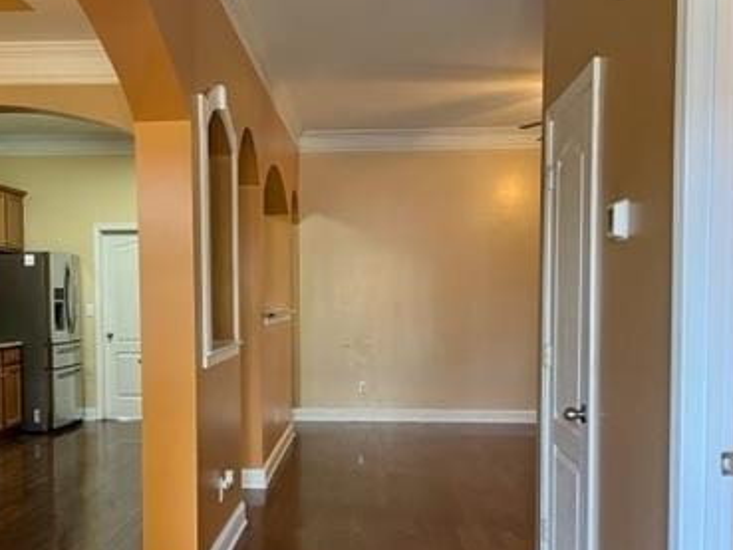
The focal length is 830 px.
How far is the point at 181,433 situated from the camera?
135 inches

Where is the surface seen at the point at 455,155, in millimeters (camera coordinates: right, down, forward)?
(868, -1161, 8467)

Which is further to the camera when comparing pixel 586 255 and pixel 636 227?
pixel 586 255

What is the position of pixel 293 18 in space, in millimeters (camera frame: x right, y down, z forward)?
(-428, -1450, 4878)

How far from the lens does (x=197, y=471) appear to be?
136 inches

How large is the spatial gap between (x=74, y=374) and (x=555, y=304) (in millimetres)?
6226

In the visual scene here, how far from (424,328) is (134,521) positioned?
14.2 feet

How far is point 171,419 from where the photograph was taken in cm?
344

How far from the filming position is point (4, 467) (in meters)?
6.13

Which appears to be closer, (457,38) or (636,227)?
(636,227)

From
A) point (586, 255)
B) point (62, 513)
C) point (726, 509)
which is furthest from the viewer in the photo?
point (62, 513)

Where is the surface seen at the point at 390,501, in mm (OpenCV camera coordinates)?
(151, 1451, 5251)

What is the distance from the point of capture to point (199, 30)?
3.70m

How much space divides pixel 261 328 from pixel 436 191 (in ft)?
10.9

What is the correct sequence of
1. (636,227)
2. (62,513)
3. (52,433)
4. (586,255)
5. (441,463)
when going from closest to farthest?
(636,227) → (586,255) → (62,513) → (441,463) → (52,433)

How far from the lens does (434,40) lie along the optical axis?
17.7 feet

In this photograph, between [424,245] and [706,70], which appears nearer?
[706,70]

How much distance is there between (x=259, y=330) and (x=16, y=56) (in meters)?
2.30

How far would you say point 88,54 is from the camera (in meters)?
5.17

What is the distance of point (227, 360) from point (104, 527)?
126cm

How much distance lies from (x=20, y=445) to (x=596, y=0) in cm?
616

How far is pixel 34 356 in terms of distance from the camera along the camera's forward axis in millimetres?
7676

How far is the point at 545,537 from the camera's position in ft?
11.2
